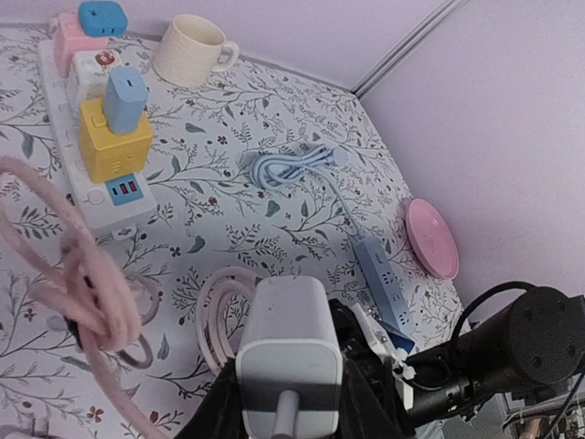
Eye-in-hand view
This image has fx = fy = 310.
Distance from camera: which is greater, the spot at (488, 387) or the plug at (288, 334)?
The spot at (488, 387).
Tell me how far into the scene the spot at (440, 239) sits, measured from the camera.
About 674mm.
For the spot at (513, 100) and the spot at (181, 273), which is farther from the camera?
The spot at (513, 100).
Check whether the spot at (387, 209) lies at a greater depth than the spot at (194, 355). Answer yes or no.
Yes.
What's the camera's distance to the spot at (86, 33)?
About 261mm.
